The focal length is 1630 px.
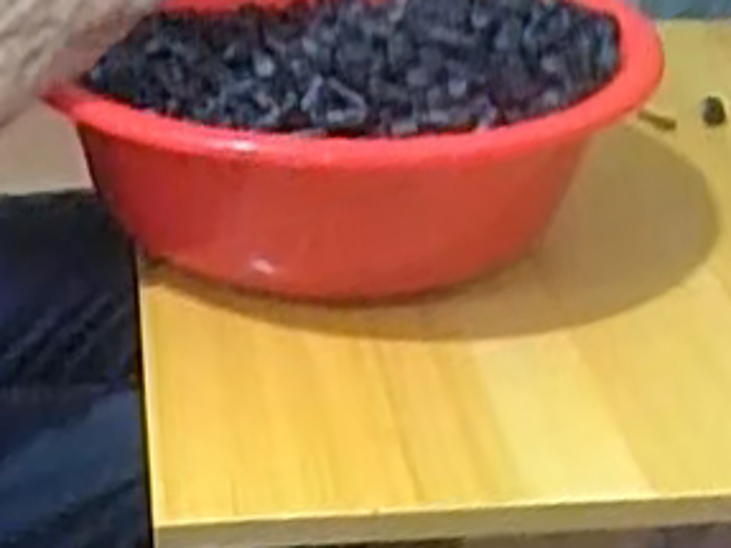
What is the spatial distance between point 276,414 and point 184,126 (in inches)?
6.05

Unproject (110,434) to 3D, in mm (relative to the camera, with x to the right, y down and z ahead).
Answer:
(-130, 82, 822)

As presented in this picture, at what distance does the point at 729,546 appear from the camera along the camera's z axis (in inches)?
36.16

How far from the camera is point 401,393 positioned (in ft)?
2.568

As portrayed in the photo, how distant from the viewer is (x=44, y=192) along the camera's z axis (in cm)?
108.0

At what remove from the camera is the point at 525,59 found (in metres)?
0.787

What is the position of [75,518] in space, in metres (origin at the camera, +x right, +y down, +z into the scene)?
(-0.148, 0.124, 0.821)

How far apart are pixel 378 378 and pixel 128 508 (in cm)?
14.7

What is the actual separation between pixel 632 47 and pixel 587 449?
0.664 feet

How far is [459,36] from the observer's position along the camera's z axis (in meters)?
0.783

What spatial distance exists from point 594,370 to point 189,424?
202 mm

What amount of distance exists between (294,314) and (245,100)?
0.389ft

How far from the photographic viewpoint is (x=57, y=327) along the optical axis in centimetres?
106.1

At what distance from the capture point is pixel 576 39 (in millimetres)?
835

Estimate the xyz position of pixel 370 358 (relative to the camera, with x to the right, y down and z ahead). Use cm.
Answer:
(0.2, 4.1, 79.6)

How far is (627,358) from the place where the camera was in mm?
806

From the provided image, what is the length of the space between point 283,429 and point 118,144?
159mm

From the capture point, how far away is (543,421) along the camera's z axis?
80.5 cm
